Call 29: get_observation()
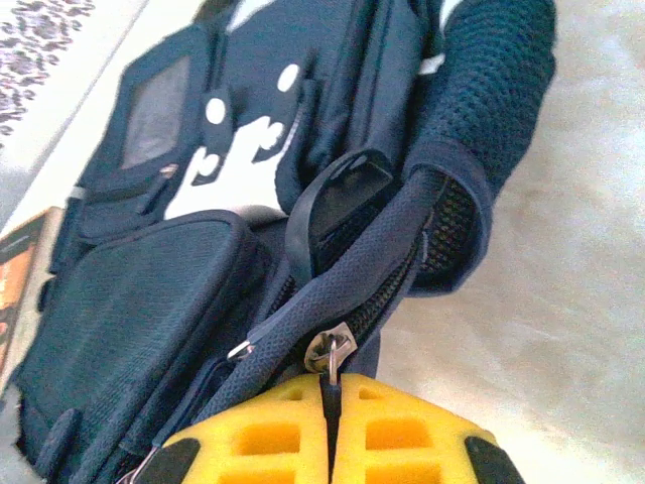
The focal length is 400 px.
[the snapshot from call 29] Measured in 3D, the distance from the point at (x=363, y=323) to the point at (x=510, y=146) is 5.5 cm.
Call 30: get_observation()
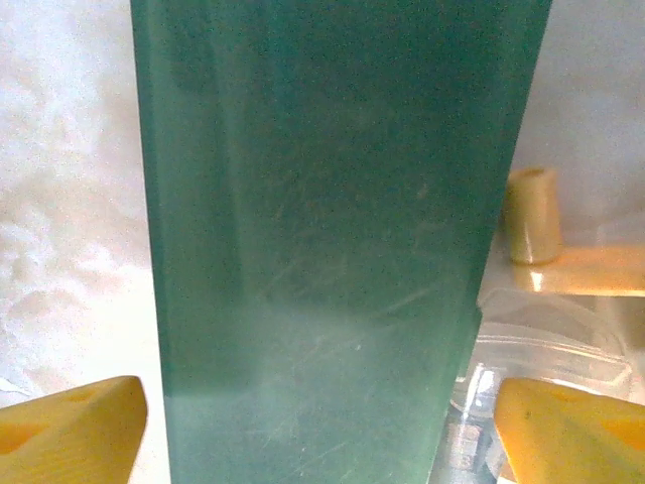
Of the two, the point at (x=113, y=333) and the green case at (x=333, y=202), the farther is the point at (x=113, y=333).
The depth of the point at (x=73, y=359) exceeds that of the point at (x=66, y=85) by 3.4 cm.
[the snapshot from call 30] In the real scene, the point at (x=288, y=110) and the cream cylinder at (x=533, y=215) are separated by 5.8 cm, point to point.
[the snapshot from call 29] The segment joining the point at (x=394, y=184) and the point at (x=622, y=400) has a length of 12.0 cm.
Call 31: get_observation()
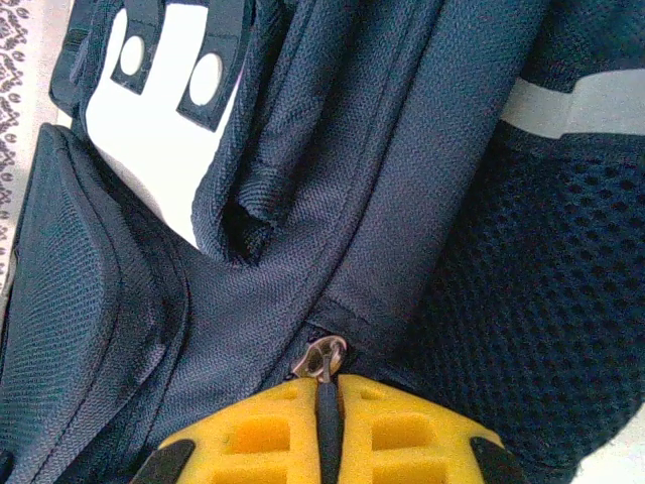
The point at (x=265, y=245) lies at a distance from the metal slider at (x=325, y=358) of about 3.2 cm.
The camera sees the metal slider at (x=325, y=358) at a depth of 9.1 cm.
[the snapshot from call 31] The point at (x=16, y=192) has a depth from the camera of 61.4 cm.
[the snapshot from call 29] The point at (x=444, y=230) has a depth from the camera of 9.7 cm.
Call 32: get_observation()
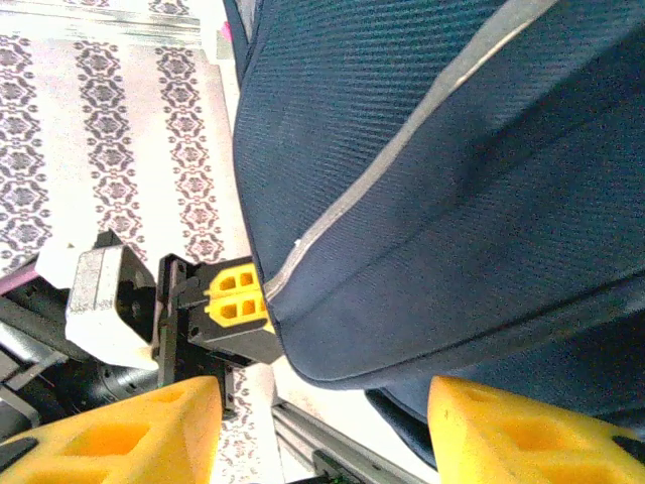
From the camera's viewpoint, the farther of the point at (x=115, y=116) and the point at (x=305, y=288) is the point at (x=115, y=116).
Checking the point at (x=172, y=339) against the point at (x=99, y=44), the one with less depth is the point at (x=172, y=339).
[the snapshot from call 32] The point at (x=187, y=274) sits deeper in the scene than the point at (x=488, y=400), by 19.8 cm.
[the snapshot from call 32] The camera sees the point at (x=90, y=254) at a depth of 19.8 cm.
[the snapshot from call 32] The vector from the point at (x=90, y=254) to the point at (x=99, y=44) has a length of 68.7 cm.
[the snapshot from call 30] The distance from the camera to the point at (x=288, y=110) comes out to 7.4 cm.
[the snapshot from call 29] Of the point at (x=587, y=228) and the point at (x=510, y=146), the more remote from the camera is the point at (x=587, y=228).
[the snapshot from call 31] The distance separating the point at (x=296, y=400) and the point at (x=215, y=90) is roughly 8.3 cm.
